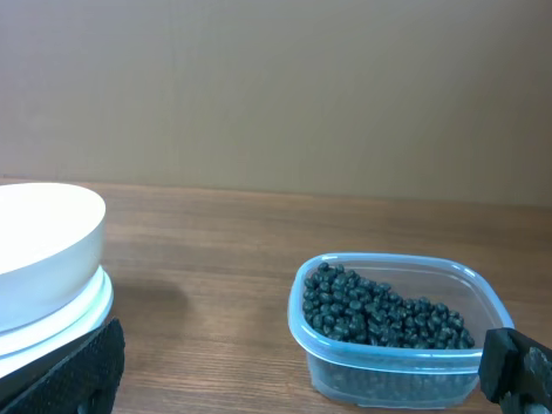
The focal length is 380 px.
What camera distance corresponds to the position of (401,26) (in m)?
0.51

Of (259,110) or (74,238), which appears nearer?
(74,238)

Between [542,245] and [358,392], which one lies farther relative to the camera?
[542,245]

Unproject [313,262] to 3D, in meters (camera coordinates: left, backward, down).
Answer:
(-0.033, -0.324, 0.047)

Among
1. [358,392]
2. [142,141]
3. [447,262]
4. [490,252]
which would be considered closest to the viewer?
[358,392]

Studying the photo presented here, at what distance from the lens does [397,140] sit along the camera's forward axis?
1.903 ft

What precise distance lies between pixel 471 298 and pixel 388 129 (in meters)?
0.33

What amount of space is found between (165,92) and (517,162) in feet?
1.84

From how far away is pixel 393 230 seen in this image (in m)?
0.52

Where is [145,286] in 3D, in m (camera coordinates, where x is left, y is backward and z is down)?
(0.137, -0.416, 0.084)

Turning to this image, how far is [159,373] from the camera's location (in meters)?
0.31

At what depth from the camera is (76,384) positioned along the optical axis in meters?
0.08

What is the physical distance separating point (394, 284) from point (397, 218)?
0.793 ft

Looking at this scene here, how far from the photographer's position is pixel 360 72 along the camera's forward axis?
0.54 metres

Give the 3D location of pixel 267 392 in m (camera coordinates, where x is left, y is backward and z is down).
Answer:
(0.006, -0.297, 0.144)

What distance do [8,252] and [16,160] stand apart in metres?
0.36

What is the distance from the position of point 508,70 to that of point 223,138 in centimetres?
43.7

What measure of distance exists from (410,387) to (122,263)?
1.118ft

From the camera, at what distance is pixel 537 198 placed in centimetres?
59.3

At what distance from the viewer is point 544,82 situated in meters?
0.52

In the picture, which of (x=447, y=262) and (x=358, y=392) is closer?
(x=358, y=392)

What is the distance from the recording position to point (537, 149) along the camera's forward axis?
55.9cm

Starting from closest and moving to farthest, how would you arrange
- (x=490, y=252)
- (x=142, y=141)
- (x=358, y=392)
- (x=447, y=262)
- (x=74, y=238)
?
(x=358, y=392)
(x=74, y=238)
(x=447, y=262)
(x=490, y=252)
(x=142, y=141)
